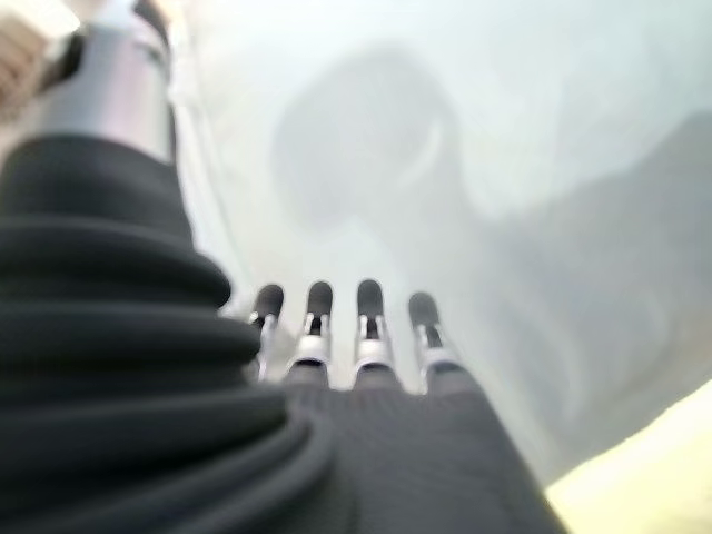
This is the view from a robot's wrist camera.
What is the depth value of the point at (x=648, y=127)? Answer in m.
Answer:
0.220 metres
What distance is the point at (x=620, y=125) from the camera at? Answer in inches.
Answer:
8.9 inches
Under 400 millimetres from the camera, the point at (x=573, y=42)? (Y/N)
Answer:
Y
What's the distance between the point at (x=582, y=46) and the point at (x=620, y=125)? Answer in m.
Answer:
0.063 metres
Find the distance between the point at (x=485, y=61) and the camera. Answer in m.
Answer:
0.256 metres
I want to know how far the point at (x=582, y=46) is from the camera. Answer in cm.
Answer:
23.3 centimetres
